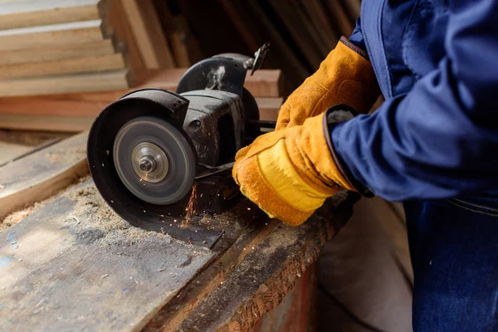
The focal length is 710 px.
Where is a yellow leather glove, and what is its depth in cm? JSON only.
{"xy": [290, 171], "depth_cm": 102.9}
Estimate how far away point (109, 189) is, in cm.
119.0
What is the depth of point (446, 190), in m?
0.923
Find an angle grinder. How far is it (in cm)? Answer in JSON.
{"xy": [177, 148], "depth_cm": 111.1}
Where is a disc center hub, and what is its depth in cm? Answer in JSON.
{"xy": [149, 162], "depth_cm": 113.0}
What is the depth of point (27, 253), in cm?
112.3
